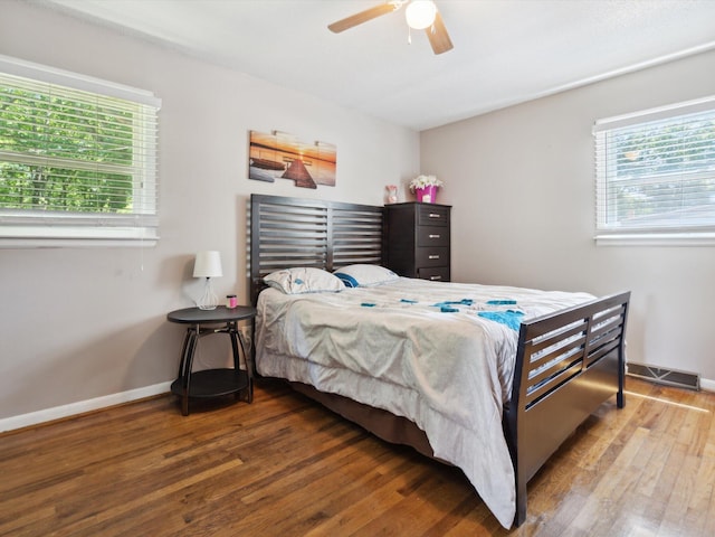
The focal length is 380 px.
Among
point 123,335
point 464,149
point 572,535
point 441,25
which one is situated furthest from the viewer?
point 464,149

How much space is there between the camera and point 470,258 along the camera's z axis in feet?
13.9

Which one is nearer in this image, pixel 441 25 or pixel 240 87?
pixel 441 25

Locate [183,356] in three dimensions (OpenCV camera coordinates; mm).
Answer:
(-1233, 622, 2717)

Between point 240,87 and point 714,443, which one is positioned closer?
point 714,443

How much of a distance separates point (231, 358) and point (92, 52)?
2342 millimetres

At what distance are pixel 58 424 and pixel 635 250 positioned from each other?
169 inches

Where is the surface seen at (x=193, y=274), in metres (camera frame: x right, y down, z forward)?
(-1.18, 0.04, 2.75)

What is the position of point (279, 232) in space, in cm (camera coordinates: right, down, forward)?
(-67, -31, 329)

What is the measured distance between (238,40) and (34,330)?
2.27 meters

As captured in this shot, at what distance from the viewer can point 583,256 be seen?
3.40 metres

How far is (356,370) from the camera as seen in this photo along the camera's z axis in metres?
2.11

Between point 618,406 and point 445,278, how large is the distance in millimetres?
2070

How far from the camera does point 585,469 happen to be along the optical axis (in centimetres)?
186

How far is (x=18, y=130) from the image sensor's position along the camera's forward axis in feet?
7.31

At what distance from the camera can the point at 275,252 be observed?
3297 mm

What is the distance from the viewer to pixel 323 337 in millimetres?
2334

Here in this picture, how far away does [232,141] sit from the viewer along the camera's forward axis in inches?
122

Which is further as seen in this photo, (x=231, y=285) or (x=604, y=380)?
(x=231, y=285)

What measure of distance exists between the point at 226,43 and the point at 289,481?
9.10 ft

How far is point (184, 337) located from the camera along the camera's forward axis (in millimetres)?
2883

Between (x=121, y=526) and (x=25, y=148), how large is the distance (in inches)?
84.3

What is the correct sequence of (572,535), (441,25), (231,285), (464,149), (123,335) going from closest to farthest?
1. (572,535)
2. (441,25)
3. (123,335)
4. (231,285)
5. (464,149)
